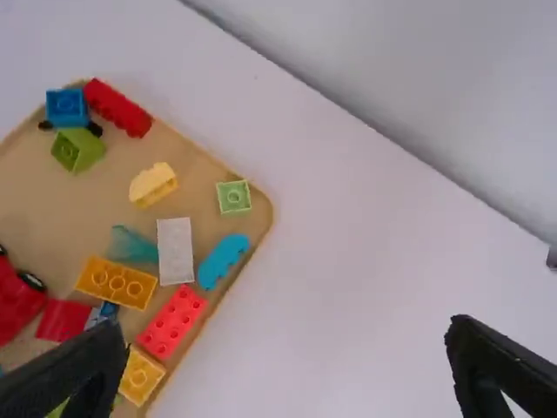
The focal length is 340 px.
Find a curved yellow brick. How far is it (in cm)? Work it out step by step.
Location: (153, 185)
Opposite edges: (129, 199), (173, 171)
Span in the image = sqrt((173 - 129)**2 + (199 - 171)**2) = 52 px
Physical span ~ 4.9 cm
Distance = focal length * physical span / span in the image = 340 * 4.9 / 52 = 32.0 cm
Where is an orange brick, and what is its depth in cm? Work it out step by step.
Location: (117, 282)
Opposite edges: (81, 272), (152, 295)
Span in the image = sqrt((152 - 81)**2 + (295 - 272)**2) = 75 px
Physical span ~ 6.5 cm
Distance = focal length * physical span / span in the image = 340 * 6.5 / 75 = 29.5 cm
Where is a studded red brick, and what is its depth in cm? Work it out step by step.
Location: (173, 320)
Opposite edges: (159, 311), (187, 335)
Span in the image = sqrt((187 - 159)**2 + (335 - 311)**2) = 37 px
Physical span ~ 3.4 cm
Distance = focal length * physical span / span in the image = 340 * 3.4 / 37 = 31.2 cm
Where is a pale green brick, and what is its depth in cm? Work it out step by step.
Location: (232, 198)
Opposite edges: (231, 181), (236, 213)
Span in the image = sqrt((236 - 231)**2 + (213 - 181)**2) = 32 px
Physical span ~ 3.4 cm
Distance = focal length * physical span / span in the image = 340 * 3.4 / 32 = 36.1 cm
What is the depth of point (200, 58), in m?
0.41
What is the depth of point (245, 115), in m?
0.41
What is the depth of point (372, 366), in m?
0.36
